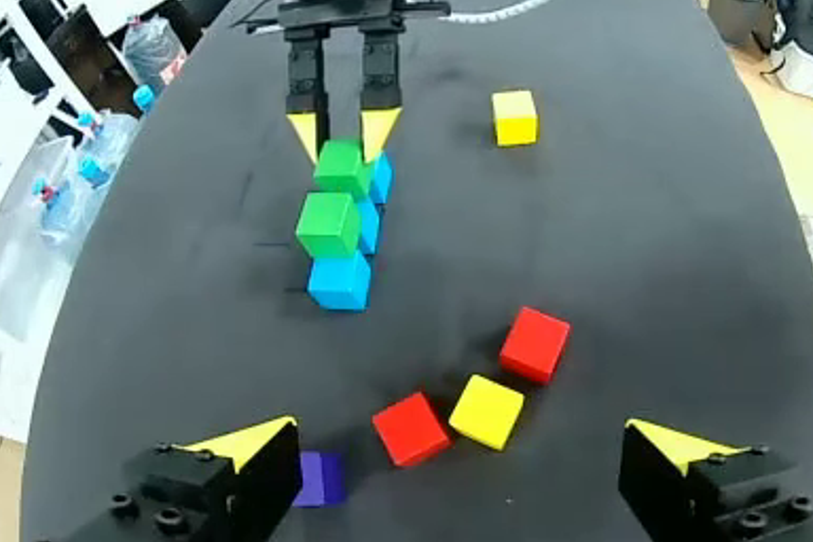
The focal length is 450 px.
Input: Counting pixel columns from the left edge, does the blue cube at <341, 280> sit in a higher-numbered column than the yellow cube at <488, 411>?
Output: no
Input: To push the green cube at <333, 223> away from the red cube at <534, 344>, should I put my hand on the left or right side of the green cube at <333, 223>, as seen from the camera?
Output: right
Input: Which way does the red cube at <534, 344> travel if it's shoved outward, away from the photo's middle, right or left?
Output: right
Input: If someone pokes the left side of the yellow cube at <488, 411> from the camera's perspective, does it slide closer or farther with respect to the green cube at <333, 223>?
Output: farther
